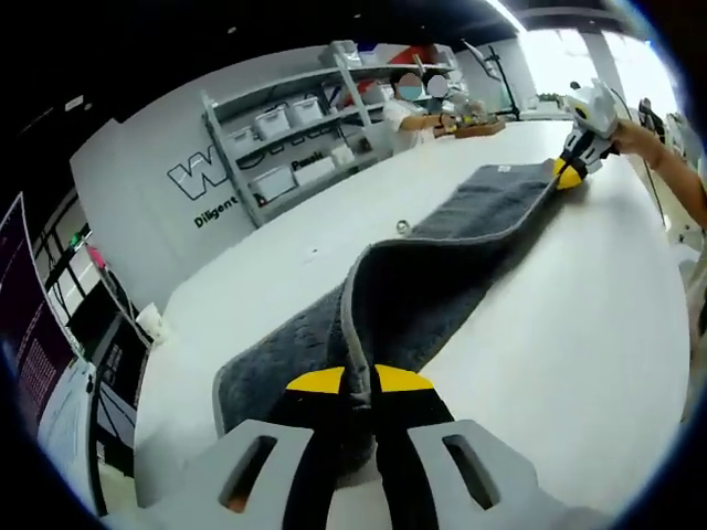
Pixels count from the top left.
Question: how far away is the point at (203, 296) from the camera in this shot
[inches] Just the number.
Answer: 20.8

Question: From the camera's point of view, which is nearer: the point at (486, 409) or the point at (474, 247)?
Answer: point at (486, 409)

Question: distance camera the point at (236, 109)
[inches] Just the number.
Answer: 71.6

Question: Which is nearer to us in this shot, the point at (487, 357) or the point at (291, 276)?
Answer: point at (487, 357)

